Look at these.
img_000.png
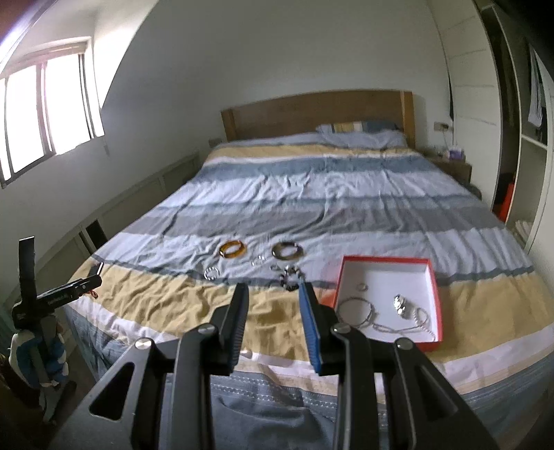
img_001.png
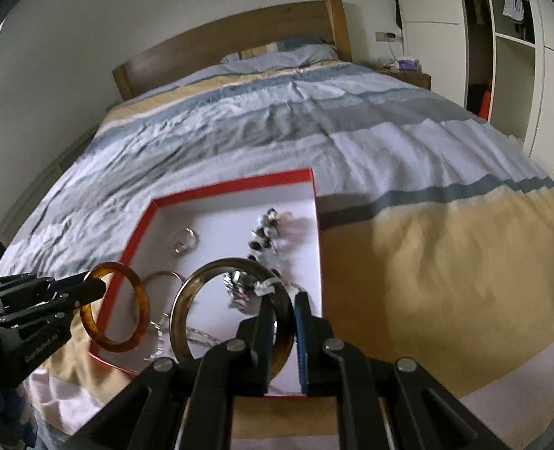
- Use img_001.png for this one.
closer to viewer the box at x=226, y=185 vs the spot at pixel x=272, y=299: The spot at pixel x=272, y=299
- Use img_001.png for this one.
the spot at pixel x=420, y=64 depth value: 4 feet
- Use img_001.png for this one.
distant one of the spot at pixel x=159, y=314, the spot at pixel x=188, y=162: The spot at pixel x=188, y=162
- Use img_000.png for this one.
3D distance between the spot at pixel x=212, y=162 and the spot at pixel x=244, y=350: 5 feet
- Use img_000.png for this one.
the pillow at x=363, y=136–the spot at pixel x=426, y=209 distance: 4 feet
